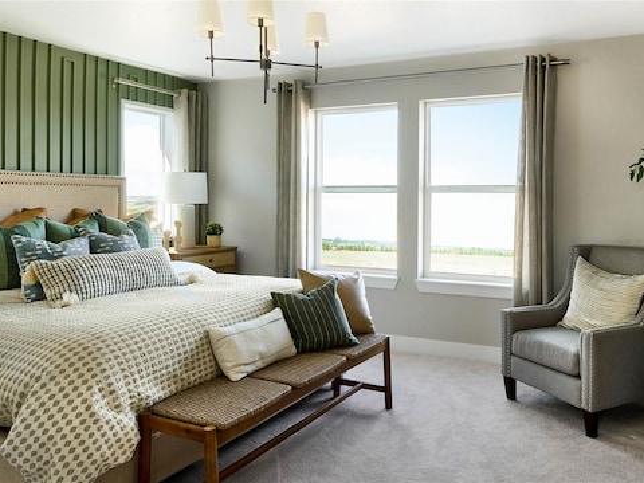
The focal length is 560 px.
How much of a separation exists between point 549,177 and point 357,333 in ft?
6.12

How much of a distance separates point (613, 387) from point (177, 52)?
3949mm

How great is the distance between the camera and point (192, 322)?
2687 mm

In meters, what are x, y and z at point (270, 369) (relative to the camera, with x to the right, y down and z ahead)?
(-0.25, 0.63, 2.78)

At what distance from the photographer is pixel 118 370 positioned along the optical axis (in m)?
2.24

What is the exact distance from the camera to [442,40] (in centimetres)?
411

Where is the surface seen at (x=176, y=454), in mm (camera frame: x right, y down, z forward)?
(-636, 935, 2539)

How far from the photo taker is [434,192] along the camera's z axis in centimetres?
476

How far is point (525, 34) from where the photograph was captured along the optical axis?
153 inches

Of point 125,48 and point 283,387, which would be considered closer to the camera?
point 283,387

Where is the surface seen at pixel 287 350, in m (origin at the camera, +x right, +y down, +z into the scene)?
(-0.17, 0.57, 2.95)

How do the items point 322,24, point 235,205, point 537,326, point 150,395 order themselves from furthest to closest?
point 235,205 → point 537,326 → point 322,24 → point 150,395

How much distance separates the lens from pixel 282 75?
5207 mm

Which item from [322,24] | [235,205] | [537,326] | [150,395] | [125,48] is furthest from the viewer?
[235,205]

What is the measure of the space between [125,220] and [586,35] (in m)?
3.77

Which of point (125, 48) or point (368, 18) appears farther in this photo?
point (125, 48)

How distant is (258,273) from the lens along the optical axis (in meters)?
5.54

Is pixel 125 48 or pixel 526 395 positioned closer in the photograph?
pixel 526 395

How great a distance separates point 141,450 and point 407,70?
3607mm

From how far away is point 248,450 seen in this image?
2922 millimetres

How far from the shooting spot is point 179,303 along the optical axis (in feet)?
9.53

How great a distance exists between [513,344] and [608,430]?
723 mm

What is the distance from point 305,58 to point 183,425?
132 inches
